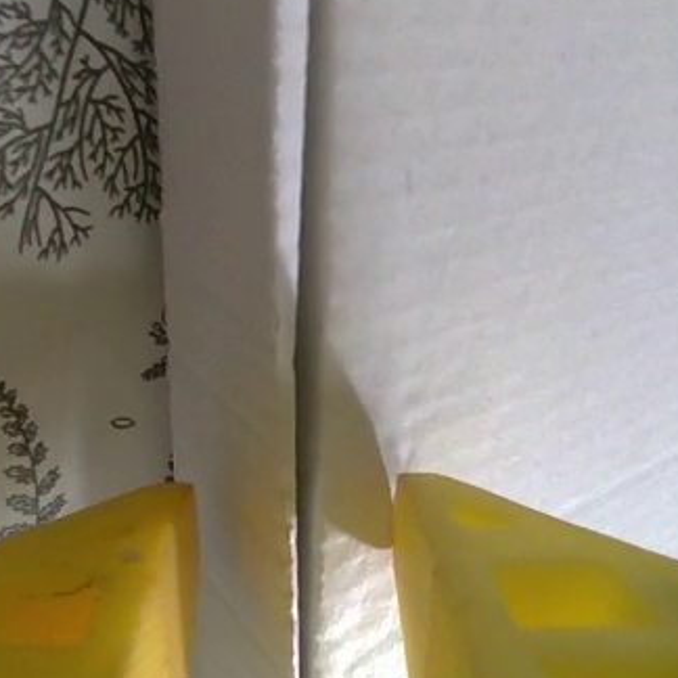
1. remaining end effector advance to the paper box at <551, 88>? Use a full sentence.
The approach-axis offset between the TCP and the paper box at <551, 88> is 2.2 cm.
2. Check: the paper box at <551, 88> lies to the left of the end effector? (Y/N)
N.
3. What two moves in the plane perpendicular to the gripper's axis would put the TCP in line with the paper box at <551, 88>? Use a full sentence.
It's 2.9 cm to the right and 4.5 cm up in the gripper's frame.
